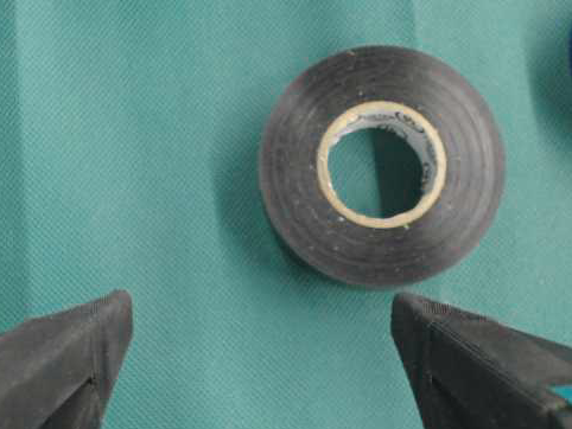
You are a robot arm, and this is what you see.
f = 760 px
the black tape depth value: 8.3in.
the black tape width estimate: 2.7in.
